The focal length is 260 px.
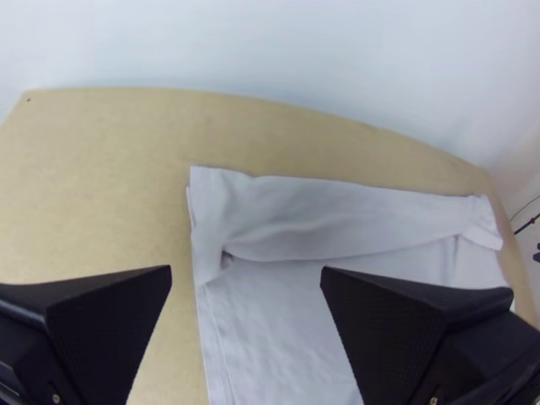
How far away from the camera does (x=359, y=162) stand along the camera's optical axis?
1.215ft

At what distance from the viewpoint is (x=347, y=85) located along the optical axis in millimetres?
406

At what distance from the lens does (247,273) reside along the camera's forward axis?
22.2cm

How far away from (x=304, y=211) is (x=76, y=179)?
244 mm

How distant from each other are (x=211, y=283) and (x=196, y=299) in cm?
2.0

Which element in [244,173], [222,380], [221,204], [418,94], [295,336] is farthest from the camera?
[418,94]

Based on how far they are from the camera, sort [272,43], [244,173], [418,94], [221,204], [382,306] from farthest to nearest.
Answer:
[418,94] → [272,43] → [244,173] → [221,204] → [382,306]

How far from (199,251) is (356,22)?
1.221 ft

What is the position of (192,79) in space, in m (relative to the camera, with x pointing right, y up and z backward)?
(-0.111, 0.182, -0.340)

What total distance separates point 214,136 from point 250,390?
0.270 metres

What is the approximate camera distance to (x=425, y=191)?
40.5 centimetres

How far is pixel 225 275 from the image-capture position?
0.214 m

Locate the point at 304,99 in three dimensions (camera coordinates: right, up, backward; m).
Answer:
(0.062, 0.177, -0.420)

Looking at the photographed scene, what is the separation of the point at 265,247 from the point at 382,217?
6.83 inches

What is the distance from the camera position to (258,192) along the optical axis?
27.4 cm

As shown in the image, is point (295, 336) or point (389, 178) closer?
point (295, 336)

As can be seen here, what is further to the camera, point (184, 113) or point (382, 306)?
point (184, 113)

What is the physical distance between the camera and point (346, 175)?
0.342 metres

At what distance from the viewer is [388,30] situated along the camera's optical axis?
0.311 m

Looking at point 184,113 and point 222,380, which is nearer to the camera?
point 222,380

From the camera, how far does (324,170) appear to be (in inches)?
13.02

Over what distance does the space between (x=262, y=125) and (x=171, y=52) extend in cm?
16.6

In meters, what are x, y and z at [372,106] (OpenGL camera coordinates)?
(0.203, 0.187, -0.455)
